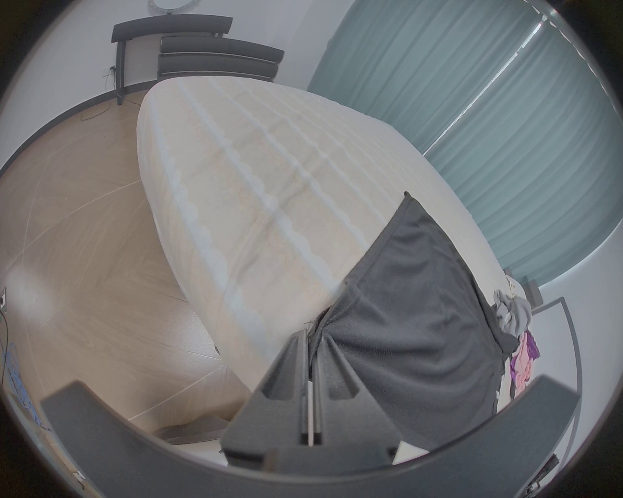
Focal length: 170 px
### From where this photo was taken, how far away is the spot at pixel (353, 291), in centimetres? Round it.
15 centimetres

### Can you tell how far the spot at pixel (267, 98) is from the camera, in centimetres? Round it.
32 centimetres

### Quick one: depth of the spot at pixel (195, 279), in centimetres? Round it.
13 centimetres

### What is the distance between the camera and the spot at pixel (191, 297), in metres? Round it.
0.14 metres

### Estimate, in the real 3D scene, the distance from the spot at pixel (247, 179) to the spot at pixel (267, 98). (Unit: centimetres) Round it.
33 centimetres

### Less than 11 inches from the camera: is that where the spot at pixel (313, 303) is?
yes

